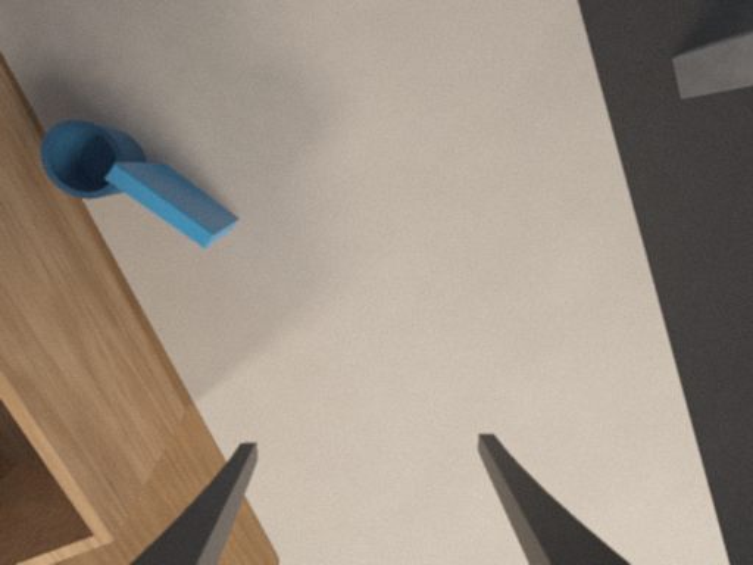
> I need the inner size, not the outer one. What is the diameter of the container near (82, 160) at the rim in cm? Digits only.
3
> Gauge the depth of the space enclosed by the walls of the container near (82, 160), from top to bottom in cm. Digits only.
3
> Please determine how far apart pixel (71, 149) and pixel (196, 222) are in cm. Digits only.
9
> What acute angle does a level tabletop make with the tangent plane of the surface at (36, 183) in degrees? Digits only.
90
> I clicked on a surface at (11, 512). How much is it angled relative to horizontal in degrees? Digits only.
90
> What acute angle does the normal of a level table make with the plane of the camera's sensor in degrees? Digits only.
73
